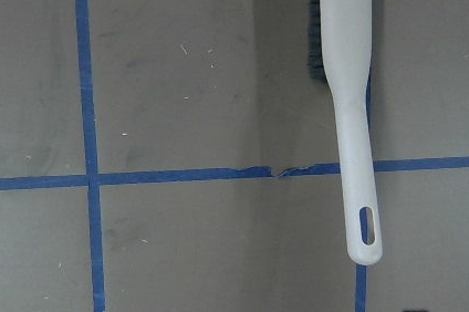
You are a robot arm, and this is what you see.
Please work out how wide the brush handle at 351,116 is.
approximately 2.3 cm

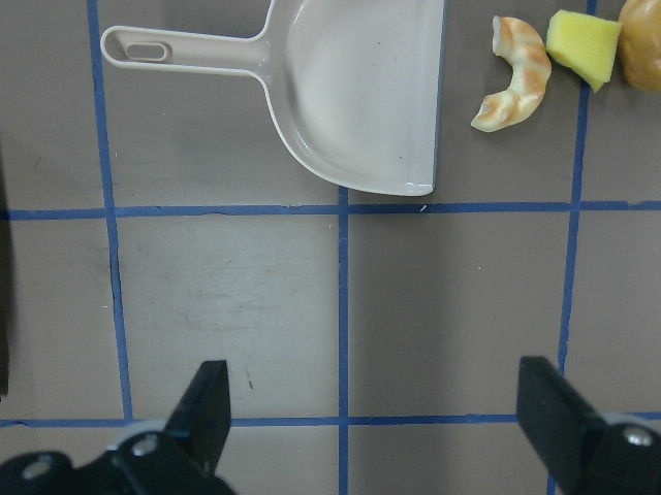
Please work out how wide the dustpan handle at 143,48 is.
approximately 3.1 cm

